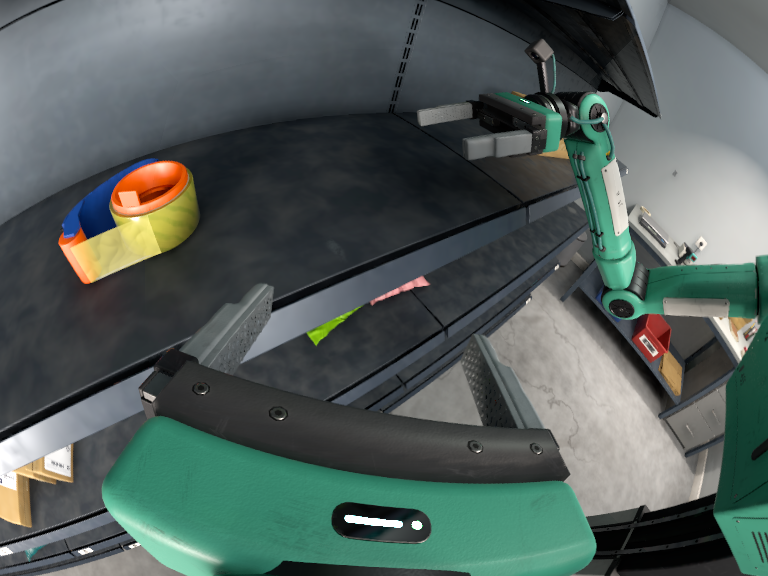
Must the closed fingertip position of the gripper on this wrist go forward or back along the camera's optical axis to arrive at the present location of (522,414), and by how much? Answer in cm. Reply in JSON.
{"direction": "back", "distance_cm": 5.9}

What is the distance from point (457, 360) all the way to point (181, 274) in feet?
4.684

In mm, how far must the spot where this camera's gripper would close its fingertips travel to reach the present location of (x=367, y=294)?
110

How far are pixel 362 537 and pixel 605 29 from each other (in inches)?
25.65

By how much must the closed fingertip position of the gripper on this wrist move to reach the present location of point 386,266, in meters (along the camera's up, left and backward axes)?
(0.041, -0.009, -0.114)

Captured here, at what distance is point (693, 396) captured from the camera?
52.50 inches

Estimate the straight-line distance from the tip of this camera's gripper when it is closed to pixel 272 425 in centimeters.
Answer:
10.4

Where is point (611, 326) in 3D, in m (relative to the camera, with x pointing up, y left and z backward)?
(-0.337, -1.991, -2.139)

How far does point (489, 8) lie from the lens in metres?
0.449

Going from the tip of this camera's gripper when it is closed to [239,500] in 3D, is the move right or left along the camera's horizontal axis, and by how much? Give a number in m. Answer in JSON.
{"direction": "left", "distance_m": 0.019}

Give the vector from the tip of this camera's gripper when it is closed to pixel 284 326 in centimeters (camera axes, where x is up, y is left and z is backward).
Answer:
(-0.9, 7.1, -6.5)

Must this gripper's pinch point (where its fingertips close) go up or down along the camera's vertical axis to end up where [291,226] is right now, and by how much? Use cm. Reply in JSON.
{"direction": "up", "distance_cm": 8.0}

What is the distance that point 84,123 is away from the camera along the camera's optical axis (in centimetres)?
21.8

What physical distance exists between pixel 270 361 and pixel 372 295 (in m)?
0.376

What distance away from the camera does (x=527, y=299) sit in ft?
6.194

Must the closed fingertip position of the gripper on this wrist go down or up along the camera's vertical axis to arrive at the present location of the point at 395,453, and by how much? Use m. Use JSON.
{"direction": "down", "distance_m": 0.017}

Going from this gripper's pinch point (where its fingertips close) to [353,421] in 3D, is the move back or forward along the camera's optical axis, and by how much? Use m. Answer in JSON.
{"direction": "back", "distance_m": 0.094}

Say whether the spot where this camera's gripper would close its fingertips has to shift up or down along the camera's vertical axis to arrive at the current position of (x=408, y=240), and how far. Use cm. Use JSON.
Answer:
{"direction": "up", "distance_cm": 6.9}

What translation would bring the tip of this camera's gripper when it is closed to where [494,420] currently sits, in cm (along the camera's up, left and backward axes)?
(-3.5, -5.4, 4.8)

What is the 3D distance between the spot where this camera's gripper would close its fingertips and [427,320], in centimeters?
55.3
